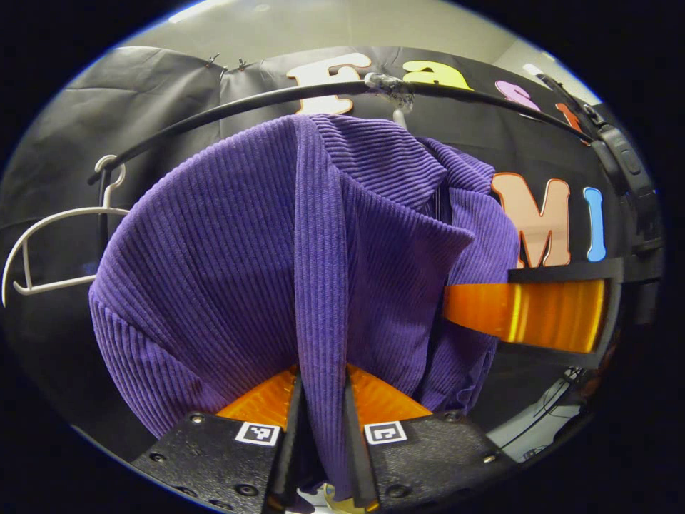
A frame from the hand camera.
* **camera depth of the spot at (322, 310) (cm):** 9.6
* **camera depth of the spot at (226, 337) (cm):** 10.0
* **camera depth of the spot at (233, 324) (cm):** 10.3
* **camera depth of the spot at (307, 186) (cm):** 9.3
